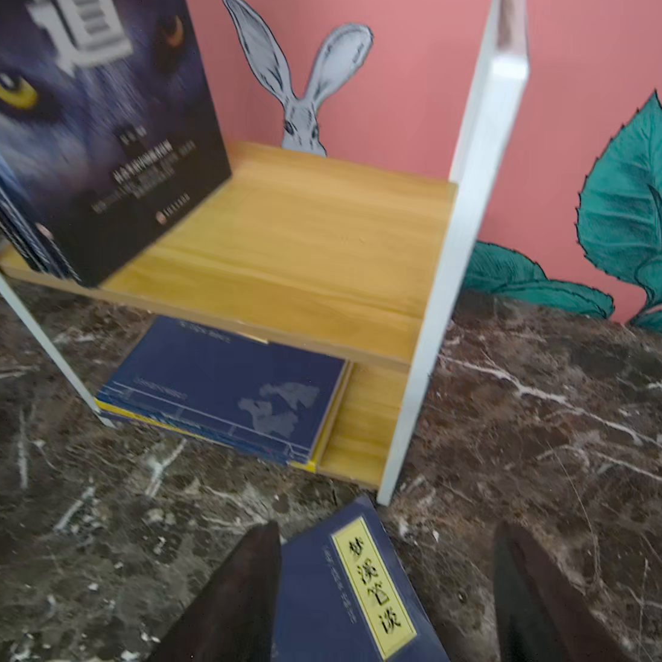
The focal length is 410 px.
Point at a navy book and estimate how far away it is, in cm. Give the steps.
Pixel: (233, 388)
Edges: (123, 362), (333, 415)
Span in the image = √((333 - 123)² + (415 - 362)²) = 217 px
Real span ≈ 19.6 cm
Depth = focal length · real span / span in the image = 410 · 19.6 / 217 = 37.0 cm
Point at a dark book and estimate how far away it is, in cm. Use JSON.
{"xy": [47, 32], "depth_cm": 20.2}
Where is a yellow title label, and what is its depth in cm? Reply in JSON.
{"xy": [373, 588], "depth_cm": 33.3}
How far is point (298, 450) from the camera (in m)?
0.33
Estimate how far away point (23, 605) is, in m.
0.32
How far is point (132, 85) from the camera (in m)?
0.24
